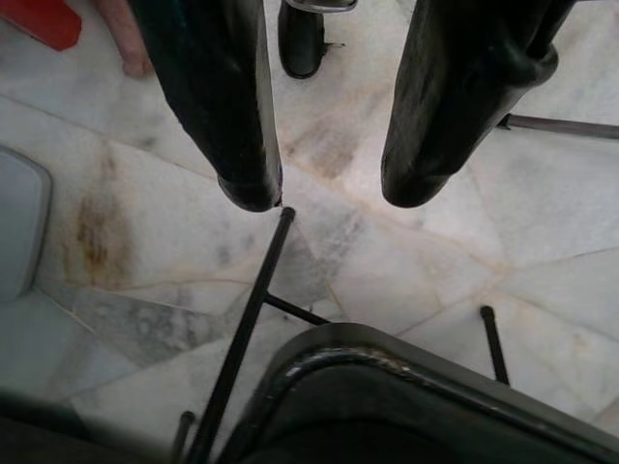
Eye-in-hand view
What distance separates the spot at pixel (525, 328) from the camera?
71.2 cm.

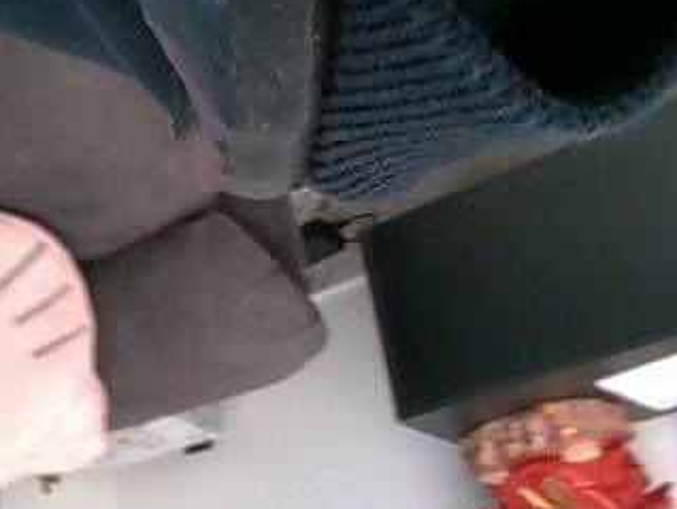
What distance separates the spot at pixel (531, 499) from the camera?
130.2 cm.

